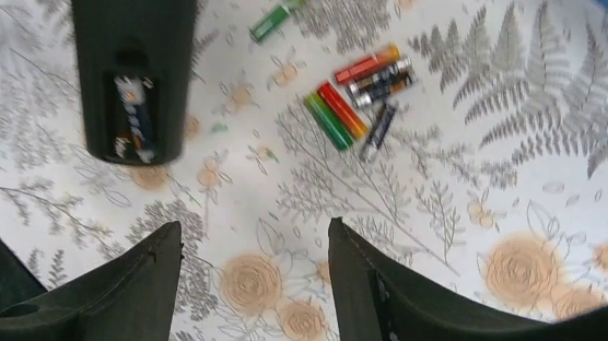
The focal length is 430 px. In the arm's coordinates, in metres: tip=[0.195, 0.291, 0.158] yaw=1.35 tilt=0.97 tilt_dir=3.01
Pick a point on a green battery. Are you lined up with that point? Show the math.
Green battery: pixel (295, 0)
Going straight down, the gripper lands at: (286, 225)
Error right in the picture: about 0.009 m
Error up in the picture: about 0.149 m
Picture right, in the arm's axes = (cos(yaw), sin(yaw)) = (cos(1.35), sin(1.35)) = (0.219, 0.976)
Picture up, in the arm's axes = (-sin(yaw), cos(yaw)) = (-0.976, 0.219)
Move = error right * picture right + error up * picture up = 0.009 * (0.219, 0.976) + 0.149 * (-0.976, 0.219) = (-0.143, 0.041) m
Goal = tip + move = (0.195, 0.291) + (-0.143, 0.041) = (0.052, 0.332) m
Distance to move = sqrt((-0.143)^2 + 0.041^2) = 0.149 m
Lined up (within 0.02 m)? 0.149 >= 0.02, so no
